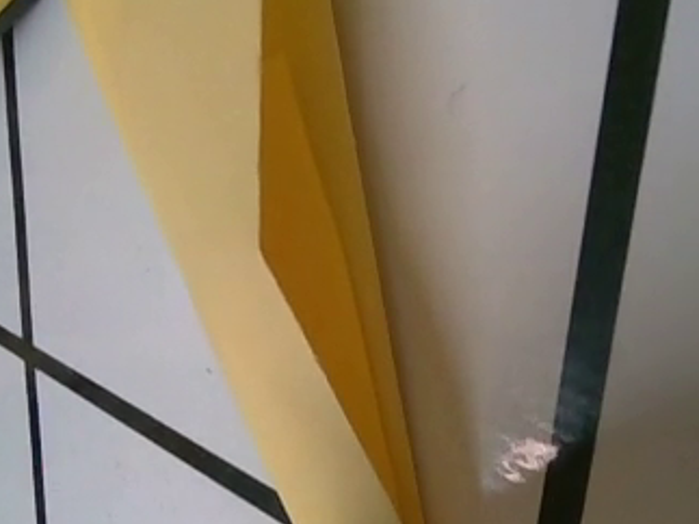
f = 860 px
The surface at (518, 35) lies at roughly 0.070 metres from the camera.
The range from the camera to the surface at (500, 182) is 0.073 metres.
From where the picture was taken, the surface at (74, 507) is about 0.141 metres away.
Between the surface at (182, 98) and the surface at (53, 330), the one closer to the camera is the surface at (182, 98).
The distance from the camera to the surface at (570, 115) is 0.068 metres.
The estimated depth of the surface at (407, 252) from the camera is 0.081 metres.
